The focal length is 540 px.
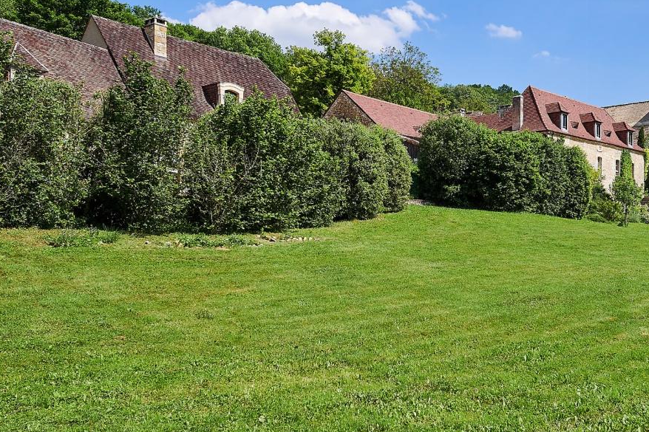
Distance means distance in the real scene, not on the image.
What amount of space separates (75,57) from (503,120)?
99.0 feet

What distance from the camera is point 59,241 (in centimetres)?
1239

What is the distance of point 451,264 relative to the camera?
13398mm

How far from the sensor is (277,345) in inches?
284

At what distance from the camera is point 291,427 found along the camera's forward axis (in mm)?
4743

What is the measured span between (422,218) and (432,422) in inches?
649

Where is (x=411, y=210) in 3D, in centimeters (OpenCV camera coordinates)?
(368, -21, 2243)

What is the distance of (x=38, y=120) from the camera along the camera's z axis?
13.6 m

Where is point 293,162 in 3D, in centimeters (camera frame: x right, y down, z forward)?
(-86, -159, 1664)

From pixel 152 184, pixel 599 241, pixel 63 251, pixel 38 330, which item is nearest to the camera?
pixel 38 330

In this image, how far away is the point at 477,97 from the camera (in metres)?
67.7

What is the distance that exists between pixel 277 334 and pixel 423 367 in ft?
7.64

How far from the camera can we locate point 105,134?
48.2ft

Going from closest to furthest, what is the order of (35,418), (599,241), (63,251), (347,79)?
(35,418) < (63,251) < (599,241) < (347,79)

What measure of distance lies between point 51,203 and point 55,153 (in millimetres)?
1185

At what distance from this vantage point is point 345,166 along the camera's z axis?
19.0m

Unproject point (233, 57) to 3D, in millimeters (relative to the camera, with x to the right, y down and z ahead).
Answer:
(-4587, -8270, 29459)

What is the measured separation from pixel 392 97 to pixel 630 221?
97.6 ft

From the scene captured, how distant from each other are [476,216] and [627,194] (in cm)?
1545

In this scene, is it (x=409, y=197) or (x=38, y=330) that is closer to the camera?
(x=38, y=330)

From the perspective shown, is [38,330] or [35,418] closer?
[35,418]

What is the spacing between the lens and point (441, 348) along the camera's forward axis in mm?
6939

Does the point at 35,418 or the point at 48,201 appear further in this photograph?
the point at 48,201
